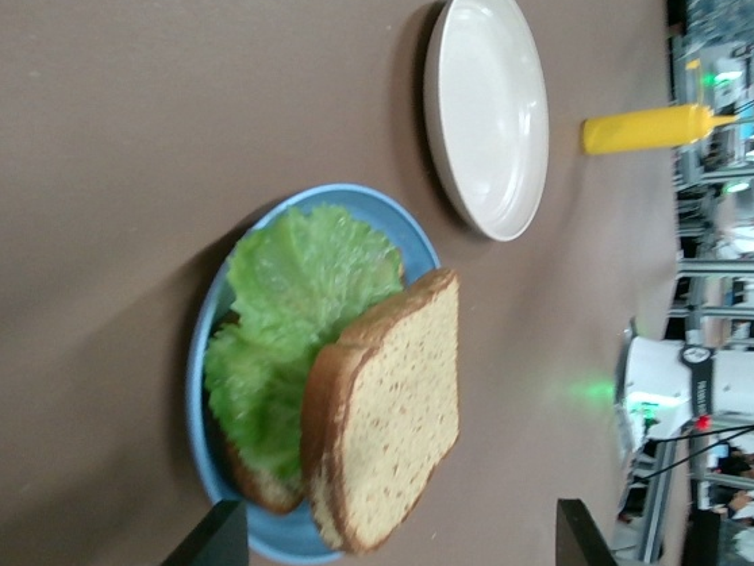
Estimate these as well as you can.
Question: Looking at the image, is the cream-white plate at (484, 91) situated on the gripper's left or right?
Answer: right

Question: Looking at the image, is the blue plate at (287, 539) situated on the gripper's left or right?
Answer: left

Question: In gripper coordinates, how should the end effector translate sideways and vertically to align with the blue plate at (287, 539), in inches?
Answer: 2.6 left, 2.4 down

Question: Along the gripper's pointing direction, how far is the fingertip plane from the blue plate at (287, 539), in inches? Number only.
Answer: 3.6

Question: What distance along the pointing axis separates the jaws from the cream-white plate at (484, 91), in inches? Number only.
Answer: 12.0

